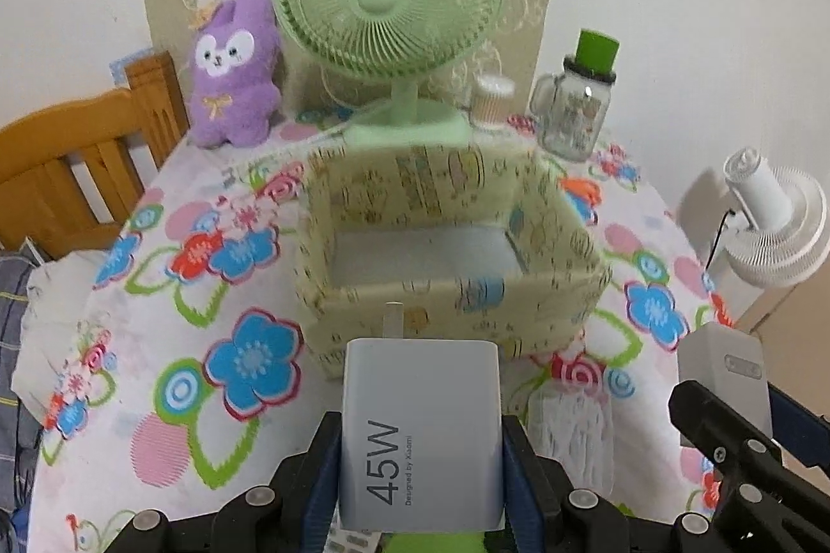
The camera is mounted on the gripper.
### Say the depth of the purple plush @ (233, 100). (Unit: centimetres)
40.9 centimetres.

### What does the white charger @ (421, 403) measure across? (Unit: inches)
1.7 inches.

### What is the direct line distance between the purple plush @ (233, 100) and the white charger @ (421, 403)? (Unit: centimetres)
49.4 centimetres.

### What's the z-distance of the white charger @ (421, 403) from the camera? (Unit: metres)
0.106 metres.

